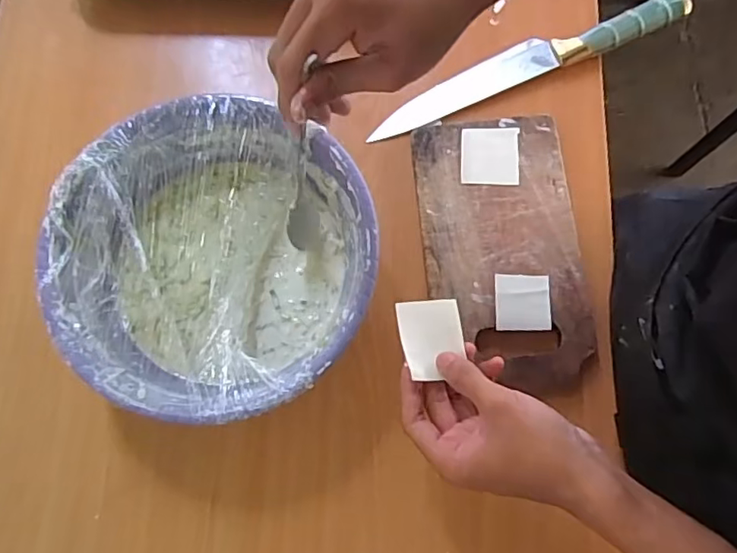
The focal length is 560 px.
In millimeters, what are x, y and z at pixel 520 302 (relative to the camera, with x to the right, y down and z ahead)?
(127, 22, 468)

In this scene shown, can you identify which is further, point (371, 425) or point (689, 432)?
point (371, 425)

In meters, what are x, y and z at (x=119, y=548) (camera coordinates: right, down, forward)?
(-0.197, 0.216, 0.442)

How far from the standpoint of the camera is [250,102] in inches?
17.07

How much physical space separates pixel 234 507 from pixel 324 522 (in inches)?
2.91

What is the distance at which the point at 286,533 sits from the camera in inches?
17.61

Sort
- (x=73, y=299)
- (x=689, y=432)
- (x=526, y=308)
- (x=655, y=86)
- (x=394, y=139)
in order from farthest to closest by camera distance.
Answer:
(x=655, y=86) > (x=394, y=139) > (x=526, y=308) > (x=73, y=299) > (x=689, y=432)

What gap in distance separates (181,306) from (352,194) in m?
0.172

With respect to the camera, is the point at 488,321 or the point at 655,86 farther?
the point at 655,86

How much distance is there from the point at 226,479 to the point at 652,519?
311 mm

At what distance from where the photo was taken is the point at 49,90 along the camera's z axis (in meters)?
0.551

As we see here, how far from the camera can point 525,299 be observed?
0.469 m

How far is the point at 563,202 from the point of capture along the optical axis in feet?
1.602

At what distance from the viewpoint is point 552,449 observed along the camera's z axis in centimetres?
32.4

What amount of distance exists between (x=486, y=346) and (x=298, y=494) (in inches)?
7.77

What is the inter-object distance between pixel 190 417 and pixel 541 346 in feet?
0.915

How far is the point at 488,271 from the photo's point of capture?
1.562 feet

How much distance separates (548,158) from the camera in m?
0.502

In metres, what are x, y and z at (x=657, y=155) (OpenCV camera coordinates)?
(0.780, -0.327, 1.506)

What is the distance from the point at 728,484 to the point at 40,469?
50.7 cm

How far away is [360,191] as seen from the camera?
0.414 m

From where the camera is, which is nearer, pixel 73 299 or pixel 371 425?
pixel 73 299

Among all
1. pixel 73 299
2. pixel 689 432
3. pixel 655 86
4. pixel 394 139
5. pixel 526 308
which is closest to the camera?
pixel 689 432
